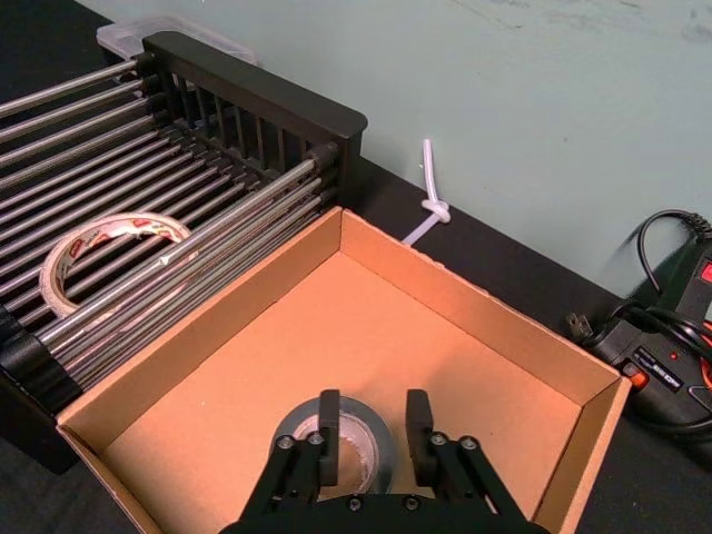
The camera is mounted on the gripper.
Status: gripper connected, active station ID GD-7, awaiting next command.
So how far away from us is the silver tape near (381, 437) in this picture?
About 21 centimetres
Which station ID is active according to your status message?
The active station ID is GD-7.
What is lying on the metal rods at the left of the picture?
It is a roll of whitish tape with red markings on its inner core.
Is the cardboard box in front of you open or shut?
Open at the top
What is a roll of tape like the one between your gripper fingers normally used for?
It is normally used for sticking, sealing or binding things together.
